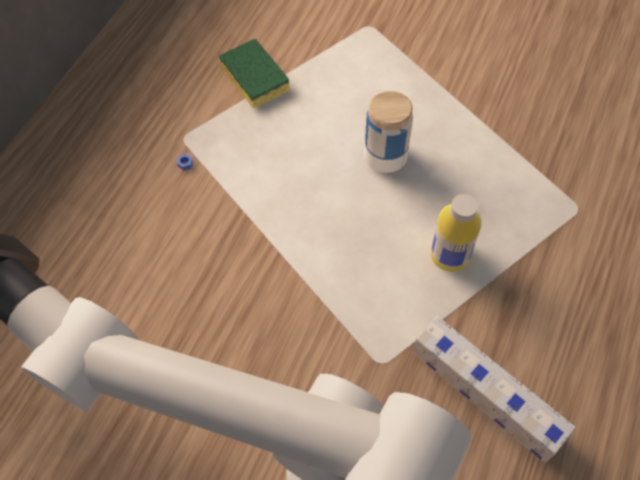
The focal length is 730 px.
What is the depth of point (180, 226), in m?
0.98
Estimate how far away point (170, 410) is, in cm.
64.3
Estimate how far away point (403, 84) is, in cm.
109.6
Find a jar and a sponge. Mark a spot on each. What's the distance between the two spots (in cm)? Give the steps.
Jar: at (388, 131), depth ≈ 93.7 cm
Sponge: at (254, 73), depth ≈ 107.7 cm
Difference in the image plane ≈ 21.2 cm
Depth difference = 107.7 − 93.7 = 14.0 cm
Distance = √(difference in the image plane² + depth difference²) = √(21.2² + 14.0²) = 25.4 cm
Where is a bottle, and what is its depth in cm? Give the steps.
Pixel: (456, 234)
Edges: (436, 226), (476, 239)
Apparent size = √((476 − 436)² + (239 − 226)²) = 42 px
Real size ≈ 4.9 cm
Distance = focal length × real size ÷ apparent size = 730 × 4.9 ÷ 42 = 85.2 cm
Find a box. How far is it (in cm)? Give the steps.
Pixel: (493, 390)
Edges: (421, 333), (561, 445)
Apparent size = √((561 − 421)² + (445 − 333)²) = 179 px
Real size ≈ 19.1 cm
Distance = focal length × real size ÷ apparent size = 730 × 19.1 ÷ 179 = 77.9 cm
